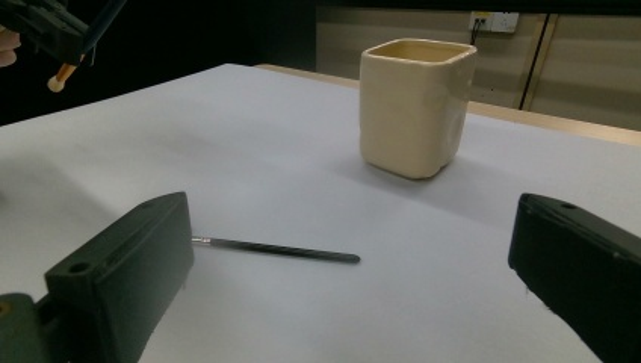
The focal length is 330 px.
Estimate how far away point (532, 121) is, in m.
0.447
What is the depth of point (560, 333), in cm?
17.9
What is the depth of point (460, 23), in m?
1.341
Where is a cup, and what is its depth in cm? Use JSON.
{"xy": [418, 71], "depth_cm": 25.2}
